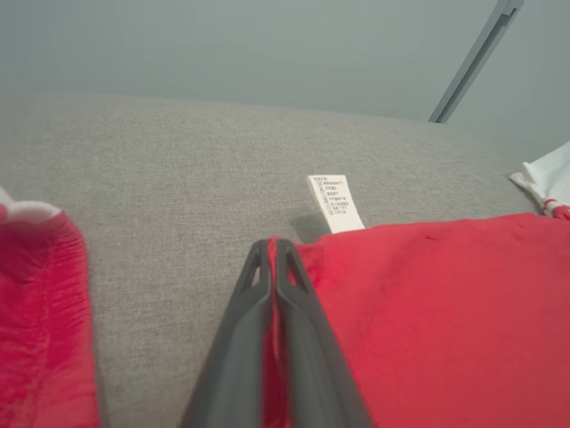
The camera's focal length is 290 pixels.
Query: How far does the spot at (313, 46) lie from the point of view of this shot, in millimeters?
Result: About 514 mm.
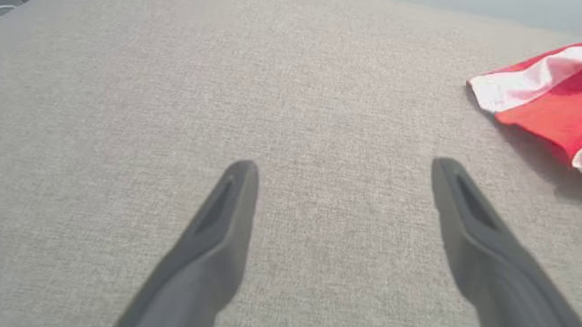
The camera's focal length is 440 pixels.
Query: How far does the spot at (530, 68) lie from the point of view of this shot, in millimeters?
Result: About 294 mm.
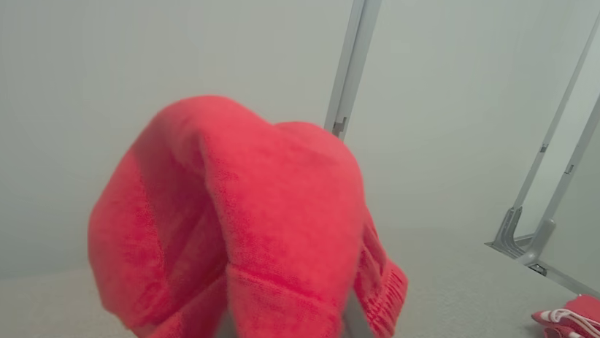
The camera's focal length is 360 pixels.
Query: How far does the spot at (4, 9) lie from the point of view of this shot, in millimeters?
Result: About 419 mm.
